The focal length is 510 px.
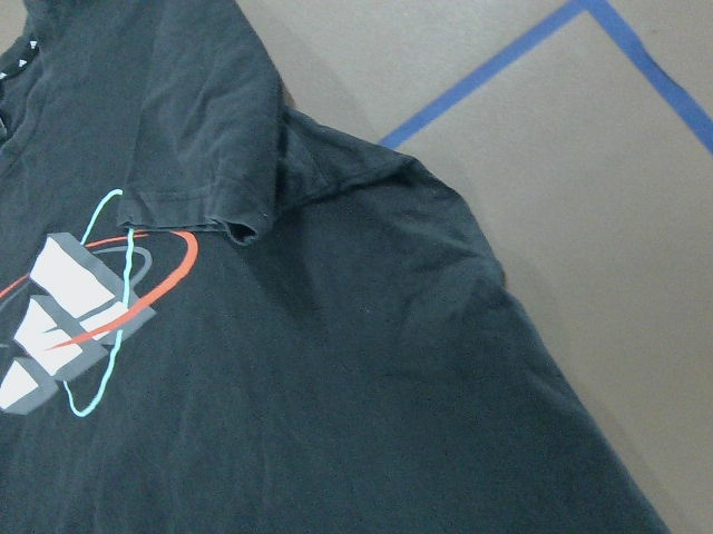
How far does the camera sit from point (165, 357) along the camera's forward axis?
0.346m

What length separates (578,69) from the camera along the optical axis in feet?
0.888

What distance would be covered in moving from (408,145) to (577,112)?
9.2cm

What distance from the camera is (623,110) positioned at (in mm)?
260

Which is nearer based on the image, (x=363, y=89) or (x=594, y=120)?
(x=594, y=120)

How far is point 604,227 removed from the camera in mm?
258

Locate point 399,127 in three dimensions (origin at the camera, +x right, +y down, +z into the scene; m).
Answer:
(0.025, -0.082, 0.305)

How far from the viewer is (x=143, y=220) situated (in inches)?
14.30

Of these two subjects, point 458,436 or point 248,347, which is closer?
point 458,436

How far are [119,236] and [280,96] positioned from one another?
0.162m

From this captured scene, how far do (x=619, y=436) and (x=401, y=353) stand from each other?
0.113 metres

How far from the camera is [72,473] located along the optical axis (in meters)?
0.361

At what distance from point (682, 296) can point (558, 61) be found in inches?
5.35

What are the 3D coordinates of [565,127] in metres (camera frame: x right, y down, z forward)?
(0.109, -0.072, 0.270)

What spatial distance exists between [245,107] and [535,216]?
0.182 m

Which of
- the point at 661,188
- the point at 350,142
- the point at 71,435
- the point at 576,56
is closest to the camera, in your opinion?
the point at 661,188

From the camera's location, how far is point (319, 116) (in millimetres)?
326

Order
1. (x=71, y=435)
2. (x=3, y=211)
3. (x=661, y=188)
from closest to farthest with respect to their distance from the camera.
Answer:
1. (x=661, y=188)
2. (x=71, y=435)
3. (x=3, y=211)

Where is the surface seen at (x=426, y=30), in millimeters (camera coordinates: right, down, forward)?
(40, -140, 306)

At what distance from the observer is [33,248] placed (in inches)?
16.08

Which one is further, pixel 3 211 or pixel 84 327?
pixel 3 211

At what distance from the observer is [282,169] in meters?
0.309

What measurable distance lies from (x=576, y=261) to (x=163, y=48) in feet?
1.047
